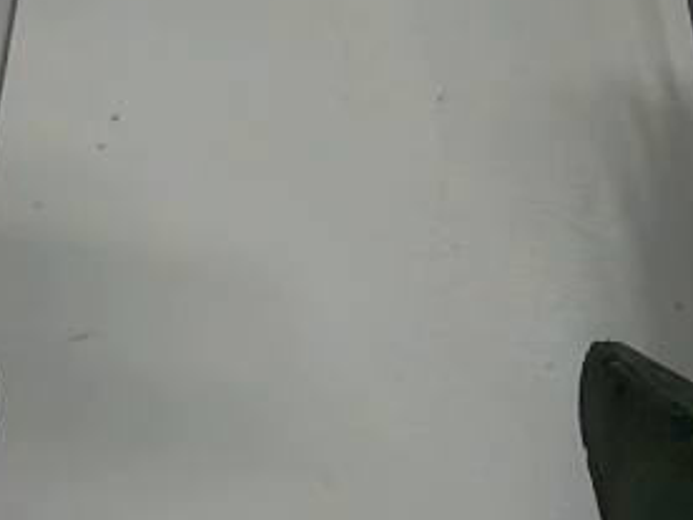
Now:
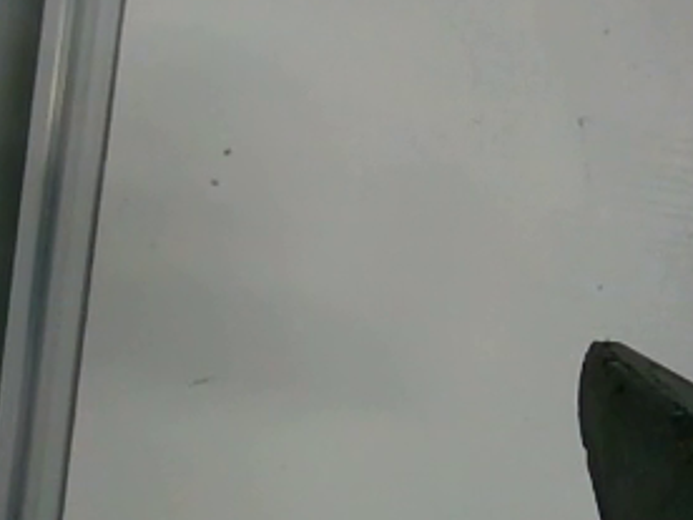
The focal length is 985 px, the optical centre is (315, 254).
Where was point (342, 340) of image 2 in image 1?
[218, 297]
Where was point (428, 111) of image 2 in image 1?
[303, 86]
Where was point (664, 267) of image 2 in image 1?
[511, 230]
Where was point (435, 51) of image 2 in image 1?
[311, 33]
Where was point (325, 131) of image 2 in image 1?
[207, 102]
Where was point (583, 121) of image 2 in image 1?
[441, 99]
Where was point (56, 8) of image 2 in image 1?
out of view
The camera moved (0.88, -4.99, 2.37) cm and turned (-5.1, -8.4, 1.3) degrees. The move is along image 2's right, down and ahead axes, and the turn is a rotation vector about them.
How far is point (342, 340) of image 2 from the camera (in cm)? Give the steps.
In image 1: (218, 297)
Lens distortion: small
Without the rotation = (218, 297) rotated by (5.1, 8.4, -1.3) degrees = (363, 210)
Shift in y = 210 - 340 = -130 px
Pixels from centre = 210 - 254 = -44 px
Depth = (focal length · move down - pixels from centre · move ahead) / shift = (985 · (-4.99) - (-44) · 2.37) / (-130) = (-4915.15 - (-104.28)) / (-130) = -4810.87 / (-130) = 37.0 cm
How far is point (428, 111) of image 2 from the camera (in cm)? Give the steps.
In image 1: (303, 86)
Lens distortion: small
Without the rotation = (303, 86) rotated by (5.1, 8.4, -1.3) degrees = (445, -9)
Shift in y = -9 - 111 = -120 px
Pixels from centre = -9 - 254 = -263 px
Depth = (focal length · move down - pixels from centre · move ahead) / shift = (985 · (-4.99) - (-263) · 2.37) / (-120) = (-4915.15 - (-623.31)) / (-120) = -4291.84 / (-120) = 35.8 cm
